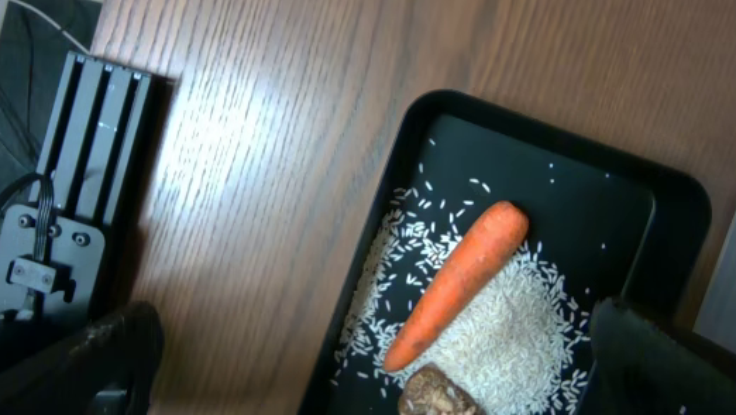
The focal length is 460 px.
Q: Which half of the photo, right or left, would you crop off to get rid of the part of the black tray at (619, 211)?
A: right
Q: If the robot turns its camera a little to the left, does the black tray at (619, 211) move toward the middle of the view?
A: no
